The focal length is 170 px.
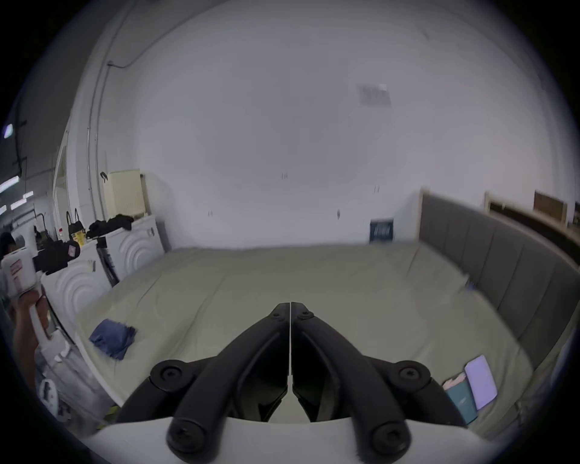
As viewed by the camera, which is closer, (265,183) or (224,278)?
(224,278)

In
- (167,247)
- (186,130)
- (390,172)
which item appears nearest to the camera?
(390,172)

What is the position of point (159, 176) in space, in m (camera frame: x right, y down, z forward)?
(-1.222, -0.525, 1.251)

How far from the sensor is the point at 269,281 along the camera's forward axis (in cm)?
76.2

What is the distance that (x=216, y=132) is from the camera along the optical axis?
3.456 feet

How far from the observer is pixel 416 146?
860 millimetres

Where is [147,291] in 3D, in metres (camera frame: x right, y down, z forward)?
(-0.785, 0.326, 0.695)

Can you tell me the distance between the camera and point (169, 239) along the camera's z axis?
1.457 metres

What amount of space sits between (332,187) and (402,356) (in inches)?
38.49

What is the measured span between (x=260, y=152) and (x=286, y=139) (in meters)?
0.197

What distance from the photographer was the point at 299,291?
674 mm

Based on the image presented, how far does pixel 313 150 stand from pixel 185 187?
1060 millimetres

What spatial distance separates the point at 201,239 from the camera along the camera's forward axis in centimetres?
137.1

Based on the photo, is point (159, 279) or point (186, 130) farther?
point (186, 130)

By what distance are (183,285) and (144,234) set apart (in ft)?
2.707

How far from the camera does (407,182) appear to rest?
958 mm

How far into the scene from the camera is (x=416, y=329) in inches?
14.78
